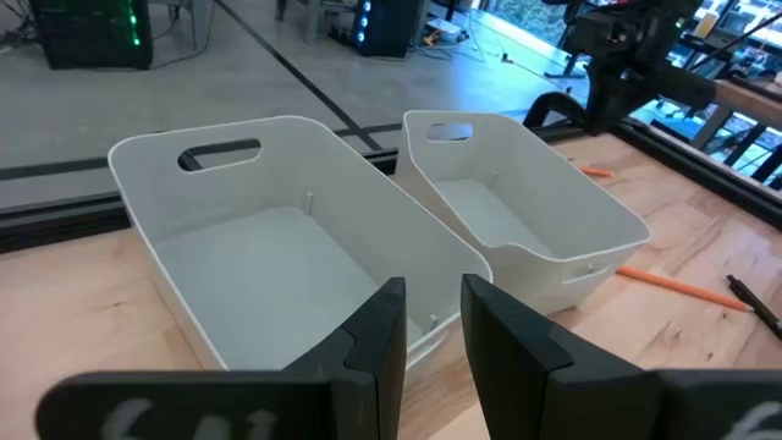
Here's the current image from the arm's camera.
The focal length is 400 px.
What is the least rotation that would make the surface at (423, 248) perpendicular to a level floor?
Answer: 4°
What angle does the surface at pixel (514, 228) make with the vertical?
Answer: 87°
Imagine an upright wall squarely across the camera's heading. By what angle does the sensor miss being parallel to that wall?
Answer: 38°
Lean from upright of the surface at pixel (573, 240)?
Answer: 3°
